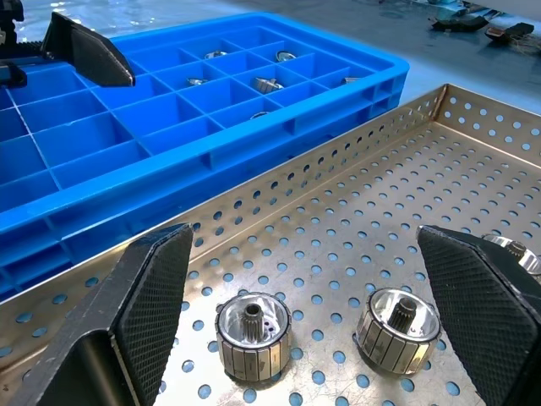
What's the actual width across the metal roller at (252,325)? Give it in mm.
=> 35
Let me know the depth of the metal roller at (252,325). Give it in mm.
=> 155
